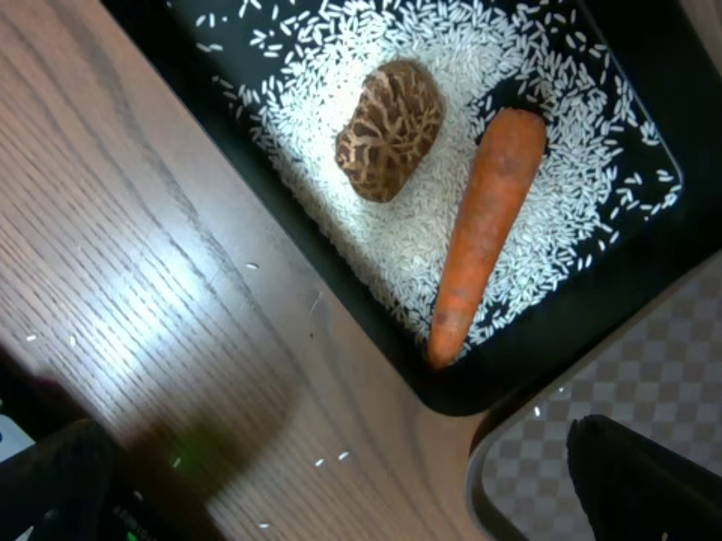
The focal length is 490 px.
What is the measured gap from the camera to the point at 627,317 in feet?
0.86

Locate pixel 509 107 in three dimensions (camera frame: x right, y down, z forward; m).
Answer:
(0.074, -0.081, 0.246)

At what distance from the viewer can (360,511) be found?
0.976 ft

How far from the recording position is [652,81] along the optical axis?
0.24 metres

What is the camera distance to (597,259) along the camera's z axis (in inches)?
10.53

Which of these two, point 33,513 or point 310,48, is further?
point 310,48

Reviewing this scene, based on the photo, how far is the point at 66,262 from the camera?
253 mm

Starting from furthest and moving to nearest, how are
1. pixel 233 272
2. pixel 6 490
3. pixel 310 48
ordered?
1. pixel 233 272
2. pixel 310 48
3. pixel 6 490

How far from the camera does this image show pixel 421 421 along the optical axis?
0.936 ft

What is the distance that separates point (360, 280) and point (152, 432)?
0.496 ft

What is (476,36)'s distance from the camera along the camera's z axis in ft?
0.78

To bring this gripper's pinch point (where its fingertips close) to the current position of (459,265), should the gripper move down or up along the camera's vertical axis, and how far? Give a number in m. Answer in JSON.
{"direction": "up", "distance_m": 0.037}

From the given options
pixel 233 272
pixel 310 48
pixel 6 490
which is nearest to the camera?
pixel 6 490

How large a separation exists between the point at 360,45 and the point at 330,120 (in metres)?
0.04

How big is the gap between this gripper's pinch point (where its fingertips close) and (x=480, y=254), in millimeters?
164

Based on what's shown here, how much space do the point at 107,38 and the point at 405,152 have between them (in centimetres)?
15.4

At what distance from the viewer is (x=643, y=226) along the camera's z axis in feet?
0.87

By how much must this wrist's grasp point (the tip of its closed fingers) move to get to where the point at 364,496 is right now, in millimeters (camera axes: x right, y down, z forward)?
(7, 103, 200)

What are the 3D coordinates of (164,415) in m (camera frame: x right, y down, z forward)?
(-0.114, 0.084, 0.276)

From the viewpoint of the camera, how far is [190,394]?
0.899 feet

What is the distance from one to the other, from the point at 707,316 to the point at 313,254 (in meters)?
0.22

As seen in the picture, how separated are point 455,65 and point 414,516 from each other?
10.19 inches

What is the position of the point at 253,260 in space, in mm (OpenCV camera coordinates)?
(-57, -5, 258)

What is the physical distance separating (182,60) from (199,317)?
0.432 feet

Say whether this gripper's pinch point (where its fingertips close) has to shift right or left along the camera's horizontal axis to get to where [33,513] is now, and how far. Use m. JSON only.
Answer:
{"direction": "left", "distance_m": 0.044}

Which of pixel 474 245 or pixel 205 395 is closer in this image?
pixel 474 245
